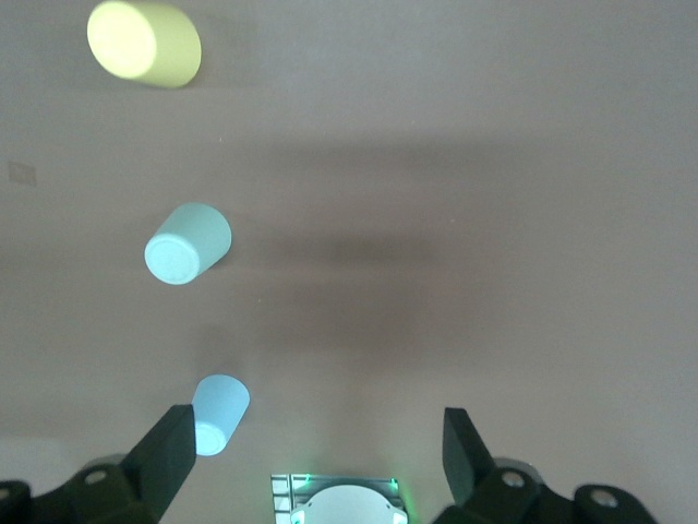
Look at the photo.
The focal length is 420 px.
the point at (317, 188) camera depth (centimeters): 47.2
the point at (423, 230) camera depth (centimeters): 48.9
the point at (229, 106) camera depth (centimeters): 44.0
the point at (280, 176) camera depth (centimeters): 46.8
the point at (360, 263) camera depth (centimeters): 50.8
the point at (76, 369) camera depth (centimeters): 58.6
